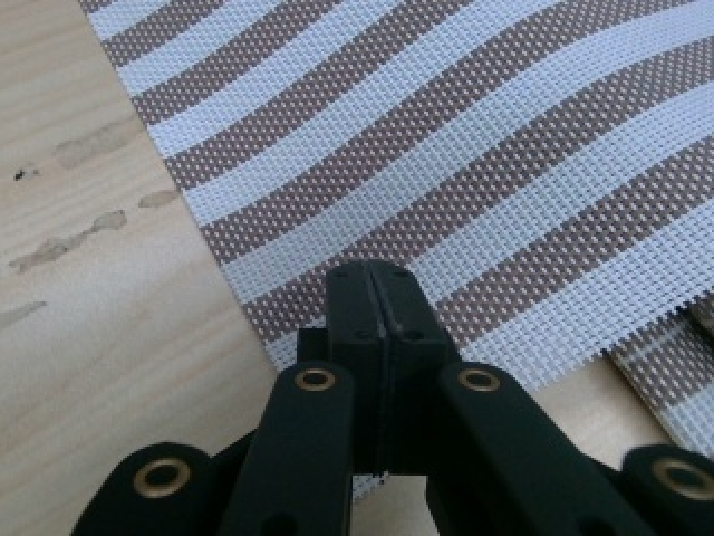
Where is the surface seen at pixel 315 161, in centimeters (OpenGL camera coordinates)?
(-1.0, 2.5, -11.5)

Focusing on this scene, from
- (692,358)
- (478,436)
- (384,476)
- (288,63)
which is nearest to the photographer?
(478,436)

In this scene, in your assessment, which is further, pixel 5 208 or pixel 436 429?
pixel 5 208

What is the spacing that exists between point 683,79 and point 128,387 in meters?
0.137

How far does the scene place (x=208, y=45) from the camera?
0.457 ft

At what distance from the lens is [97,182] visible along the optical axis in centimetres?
12.1

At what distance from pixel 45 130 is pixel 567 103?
13.0cm

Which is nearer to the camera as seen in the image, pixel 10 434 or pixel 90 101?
pixel 10 434

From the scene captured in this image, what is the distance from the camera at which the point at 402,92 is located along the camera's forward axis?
0.116 m

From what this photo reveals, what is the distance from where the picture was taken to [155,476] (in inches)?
2.21

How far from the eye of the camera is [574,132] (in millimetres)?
101

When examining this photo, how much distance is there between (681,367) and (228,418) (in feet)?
0.333

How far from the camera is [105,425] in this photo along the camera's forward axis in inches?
4.00

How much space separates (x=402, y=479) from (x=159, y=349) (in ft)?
0.197

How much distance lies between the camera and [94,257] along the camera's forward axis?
0.114 meters

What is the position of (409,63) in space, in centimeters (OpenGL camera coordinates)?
(1.2, 4.9, -11.8)

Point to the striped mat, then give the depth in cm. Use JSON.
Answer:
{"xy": [476, 168], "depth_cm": 10.4}

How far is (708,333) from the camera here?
113mm
